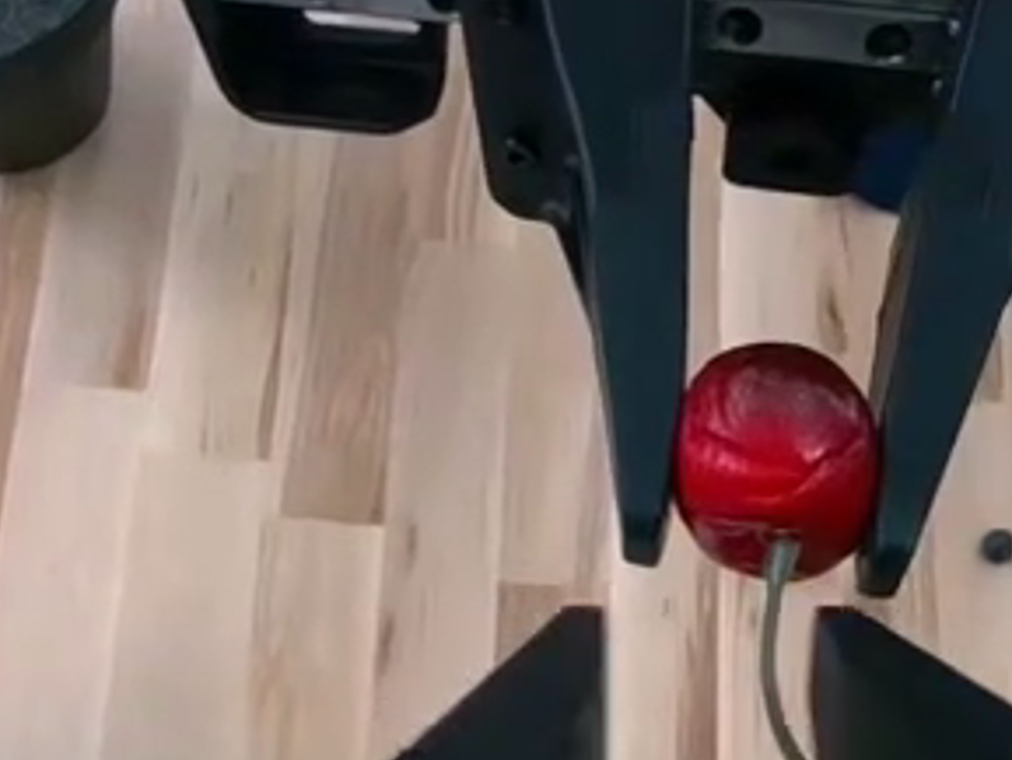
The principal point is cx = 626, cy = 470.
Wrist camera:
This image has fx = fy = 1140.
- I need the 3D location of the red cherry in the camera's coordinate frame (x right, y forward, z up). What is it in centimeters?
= (1.5, 10.9, 0.5)
